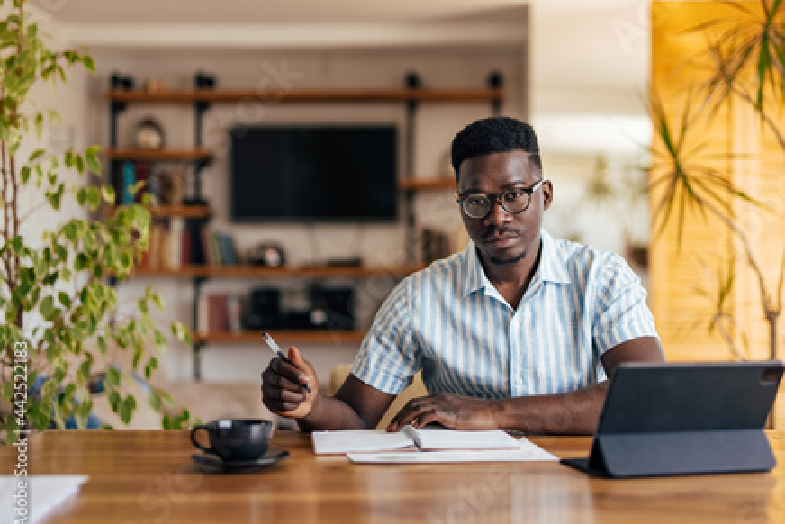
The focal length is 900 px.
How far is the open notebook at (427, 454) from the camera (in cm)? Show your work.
Edge pixels: (312, 448), (545, 449)
True size ≈ 34.3 cm
Apparent size = √((545 - 312)² + (449 - 448)²) = 233 px
Distance = focal length × true size / apparent size = 900 × 34.3 / 233 = 132.5 cm
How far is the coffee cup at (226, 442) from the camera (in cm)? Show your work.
Edge pixels: (189, 437), (272, 437)
True size ≈ 11.0 cm
Apparent size = 272 - 189 = 83 px
Distance = focal length × true size / apparent size = 900 × 11.0 / 83 = 119.3 cm
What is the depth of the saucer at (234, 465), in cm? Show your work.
Edge pixels: (191, 459), (288, 457)
True size ≈ 13.0 cm
Apparent size = √((288 - 191)² + (459 - 457)²) = 97 px
Distance = focal length × true size / apparent size = 900 × 13.0 / 97 = 120.6 cm
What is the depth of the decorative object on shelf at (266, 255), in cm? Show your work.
Edge pixels: (247, 256), (285, 256)
True size ≈ 22.9 cm
Apparent size = 285 - 247 = 38 px
Distance = focal length × true size / apparent size = 900 × 22.9 / 38 = 542.4 cm
